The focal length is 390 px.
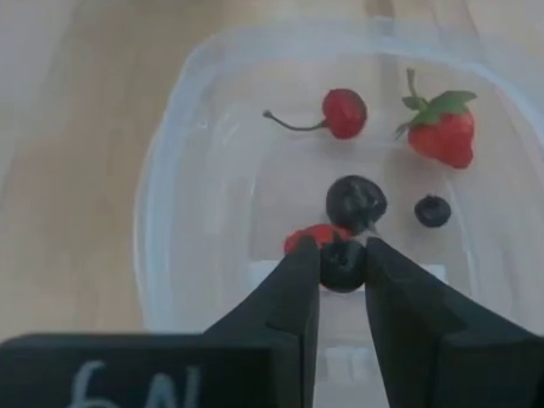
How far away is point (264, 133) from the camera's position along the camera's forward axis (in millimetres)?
200

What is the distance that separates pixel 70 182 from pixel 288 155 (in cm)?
10.3

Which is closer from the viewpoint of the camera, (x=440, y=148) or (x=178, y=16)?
(x=440, y=148)

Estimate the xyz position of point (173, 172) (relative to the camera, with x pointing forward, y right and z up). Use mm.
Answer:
(187, -47, 15)

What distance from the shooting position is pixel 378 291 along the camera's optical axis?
85 mm

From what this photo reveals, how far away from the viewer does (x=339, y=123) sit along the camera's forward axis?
0.627ft

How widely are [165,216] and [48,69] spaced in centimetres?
11.4

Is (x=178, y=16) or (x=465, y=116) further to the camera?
(x=178, y=16)

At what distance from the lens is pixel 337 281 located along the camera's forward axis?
0.10m

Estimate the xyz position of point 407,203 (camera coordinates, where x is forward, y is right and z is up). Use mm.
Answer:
(181, 65, 0)

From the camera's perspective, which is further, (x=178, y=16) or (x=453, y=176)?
(x=178, y=16)

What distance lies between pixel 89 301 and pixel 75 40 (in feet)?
0.50

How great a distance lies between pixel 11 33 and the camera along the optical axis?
22.6 cm

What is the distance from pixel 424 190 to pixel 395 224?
2.7cm

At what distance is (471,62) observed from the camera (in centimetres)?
22.8

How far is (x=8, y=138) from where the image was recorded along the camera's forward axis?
0.632 ft

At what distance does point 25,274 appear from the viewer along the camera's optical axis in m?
0.16

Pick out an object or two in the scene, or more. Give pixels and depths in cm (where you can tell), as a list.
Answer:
- small dark round berry [343,263]
- strawberry [442,127]: 18.2 cm
- tupperware [204,164]: 19.0 cm
- cherry [343,110]: 19.0 cm
